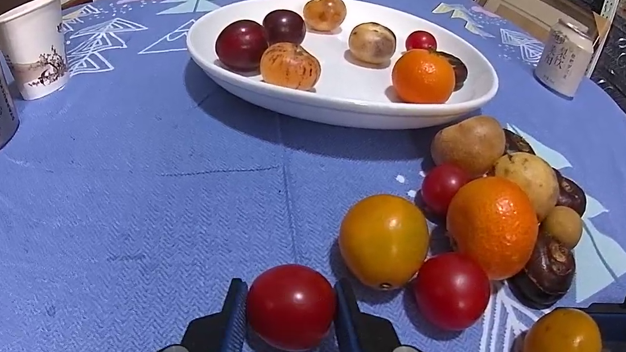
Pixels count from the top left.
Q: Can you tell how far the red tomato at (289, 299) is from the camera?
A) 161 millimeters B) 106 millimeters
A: B)
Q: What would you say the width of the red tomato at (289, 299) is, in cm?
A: 2.9 centimeters.
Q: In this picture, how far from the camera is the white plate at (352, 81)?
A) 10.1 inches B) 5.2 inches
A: A)
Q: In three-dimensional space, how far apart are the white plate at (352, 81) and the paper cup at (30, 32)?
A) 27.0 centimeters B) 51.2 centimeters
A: A)
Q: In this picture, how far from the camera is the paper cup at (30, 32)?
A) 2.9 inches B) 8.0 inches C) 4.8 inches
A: B)
